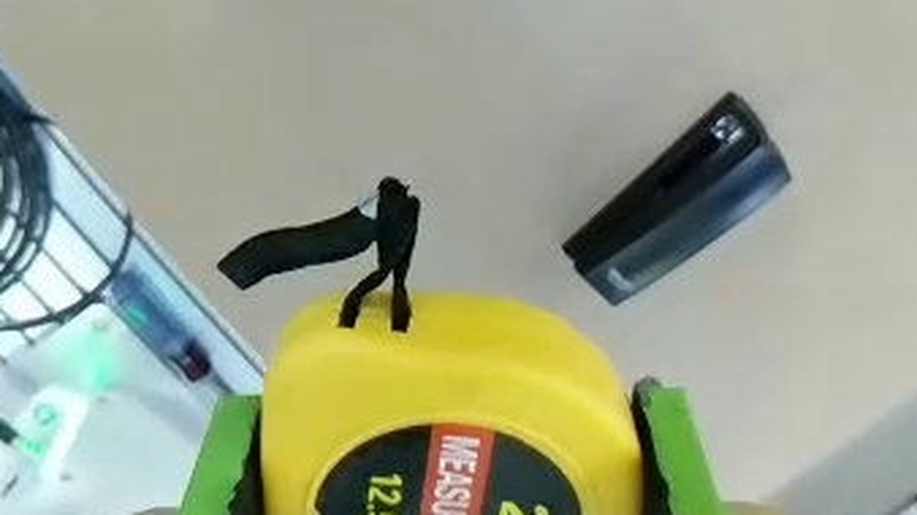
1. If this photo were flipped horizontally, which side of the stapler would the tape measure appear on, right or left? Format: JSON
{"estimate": "right"}
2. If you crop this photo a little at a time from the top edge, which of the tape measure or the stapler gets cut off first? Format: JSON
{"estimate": "the stapler"}
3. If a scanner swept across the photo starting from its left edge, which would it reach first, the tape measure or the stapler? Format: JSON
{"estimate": "the tape measure"}
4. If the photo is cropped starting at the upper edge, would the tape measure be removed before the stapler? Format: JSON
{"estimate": "no"}
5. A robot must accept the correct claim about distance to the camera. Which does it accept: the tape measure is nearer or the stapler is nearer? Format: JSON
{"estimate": "the tape measure is nearer"}
